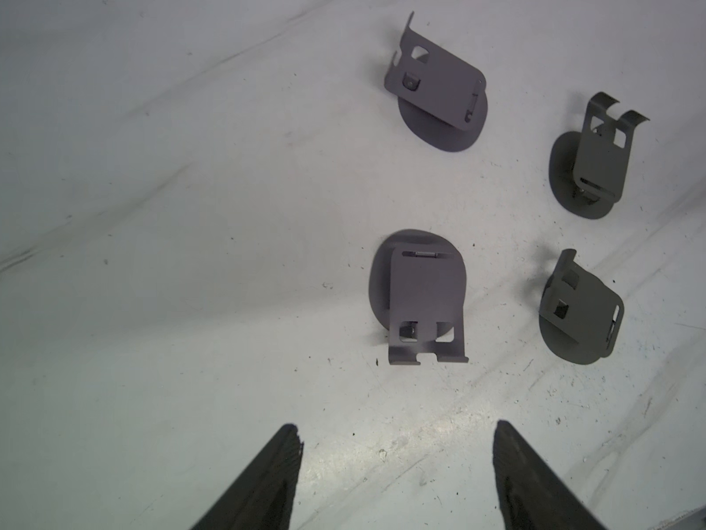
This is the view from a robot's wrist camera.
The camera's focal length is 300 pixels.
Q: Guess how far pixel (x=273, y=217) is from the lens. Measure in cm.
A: ~22.7 cm
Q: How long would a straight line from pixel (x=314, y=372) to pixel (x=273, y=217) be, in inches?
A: ~4.4 in
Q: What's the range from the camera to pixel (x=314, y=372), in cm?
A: ~22.0 cm
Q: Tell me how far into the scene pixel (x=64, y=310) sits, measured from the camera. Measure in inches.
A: ~8.0 in
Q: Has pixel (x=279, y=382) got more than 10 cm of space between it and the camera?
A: yes
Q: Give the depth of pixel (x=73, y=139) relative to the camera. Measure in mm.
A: ~214 mm
